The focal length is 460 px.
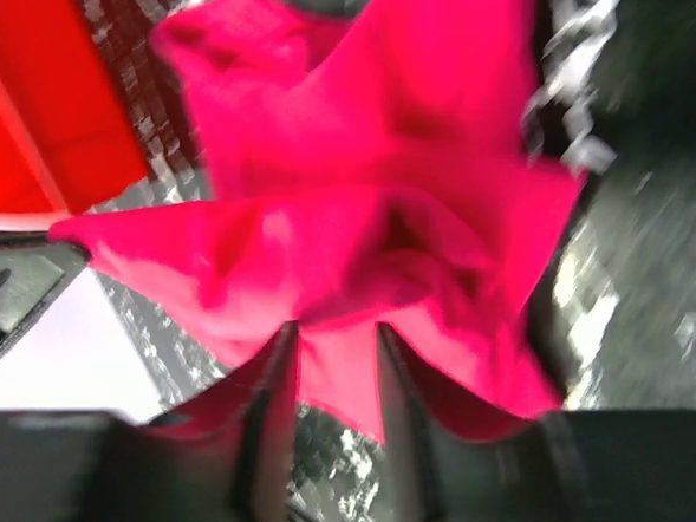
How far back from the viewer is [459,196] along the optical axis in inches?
7.04

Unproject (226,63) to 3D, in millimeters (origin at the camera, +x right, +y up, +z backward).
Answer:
(-59, 96, -225)

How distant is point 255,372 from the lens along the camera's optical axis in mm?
99

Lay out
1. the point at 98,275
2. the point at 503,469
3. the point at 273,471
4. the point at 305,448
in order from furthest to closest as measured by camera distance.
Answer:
the point at 98,275 → the point at 305,448 → the point at 273,471 → the point at 503,469

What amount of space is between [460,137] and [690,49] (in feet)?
0.229

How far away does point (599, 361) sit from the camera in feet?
0.610

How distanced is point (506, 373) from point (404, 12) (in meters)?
0.142

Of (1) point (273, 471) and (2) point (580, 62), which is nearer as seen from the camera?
(1) point (273, 471)

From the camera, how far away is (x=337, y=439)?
39.5 cm

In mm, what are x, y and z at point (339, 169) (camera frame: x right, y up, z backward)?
(-4, 41, -206)

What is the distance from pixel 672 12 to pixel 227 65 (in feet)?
0.588

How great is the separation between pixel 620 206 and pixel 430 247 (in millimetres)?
65

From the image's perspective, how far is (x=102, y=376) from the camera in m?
0.783

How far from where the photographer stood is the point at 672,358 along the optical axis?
165mm

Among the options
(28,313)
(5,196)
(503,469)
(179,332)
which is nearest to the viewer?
(503,469)

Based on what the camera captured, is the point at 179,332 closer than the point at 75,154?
No

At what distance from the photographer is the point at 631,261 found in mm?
160

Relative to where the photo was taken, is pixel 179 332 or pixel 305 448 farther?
pixel 179 332

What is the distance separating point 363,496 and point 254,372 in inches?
14.65

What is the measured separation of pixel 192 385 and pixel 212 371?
0.123m

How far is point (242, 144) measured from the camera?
242 millimetres

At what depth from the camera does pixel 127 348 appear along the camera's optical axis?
804 millimetres

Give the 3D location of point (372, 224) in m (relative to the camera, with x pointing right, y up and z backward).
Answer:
(0.009, 0.013, -0.169)
